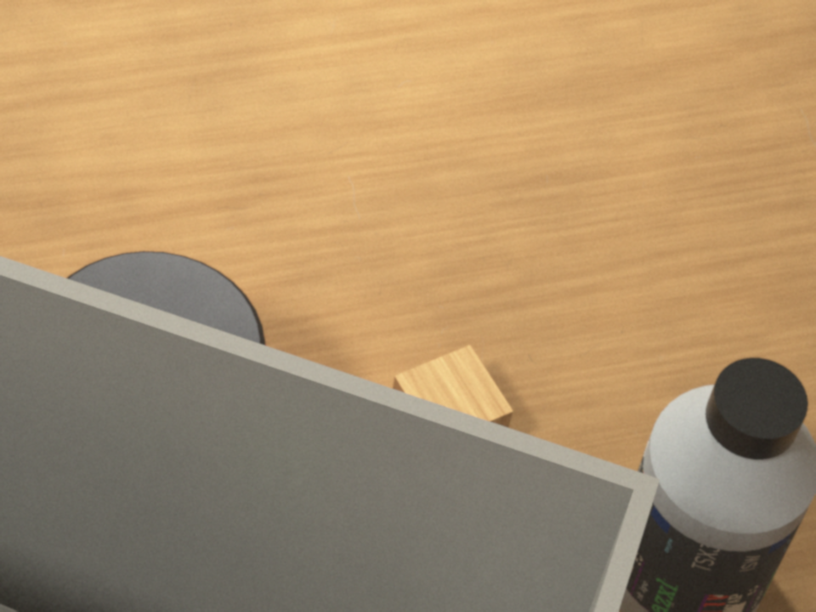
The photo places the spot at column 723, row 603 at a depth of 744 mm.
The photo places the bottle at pixel column 724, row 491 at a depth of 697 mm.
The photo places the spot at column 82, row 561 at a depth of 683 mm.
The photo places the spot at column 83, row 355 at a depth of 585 mm.
The photo places the spot at column 626, row 262 at a depth of 863 mm.
